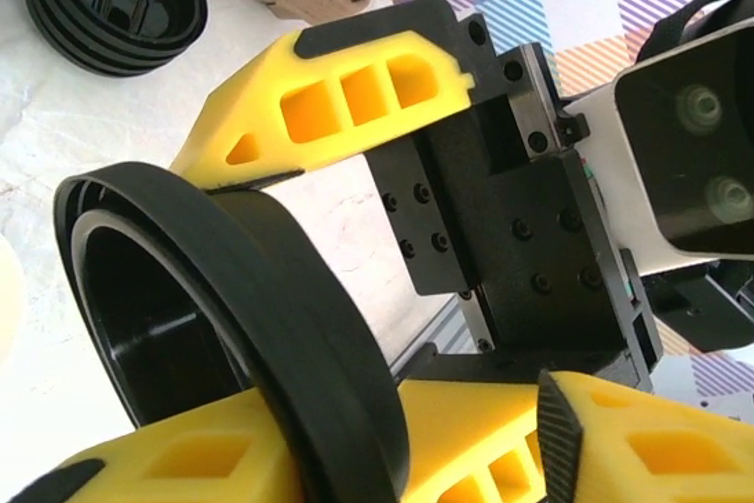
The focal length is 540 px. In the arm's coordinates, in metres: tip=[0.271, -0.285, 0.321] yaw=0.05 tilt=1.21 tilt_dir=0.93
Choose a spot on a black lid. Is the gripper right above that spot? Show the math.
Black lid: at (297, 319)
Going straight down, the gripper lands at: (185, 397)
Gap right in the image ~ -0.034 m (measured in the arm's xy plane; from this camera angle, the point appears right of the landing spot)
Gap up in the image ~ 0.010 m
Image right, in the arm's axes = (cos(yaw), sin(yaw)) = (cos(0.05), sin(0.05)) = (0.999, 0.050)
Image up, in the arm's axes = (-sin(yaw), cos(yaw)) = (-0.050, 0.999)
Move = gap right * image right + gap up * image up = -0.034 * (0.999, 0.050) + 0.010 * (-0.050, 0.999) = (-0.034, 0.008) m
Target = tip + move = (0.271, -0.285) + (-0.034, 0.008) = (0.237, -0.277) m
Length of the move = sqrt((-0.034)**2 + 0.008**2) = 0.035 m
Lined up (within 0.02 m)? 0.035 >= 0.02, so no
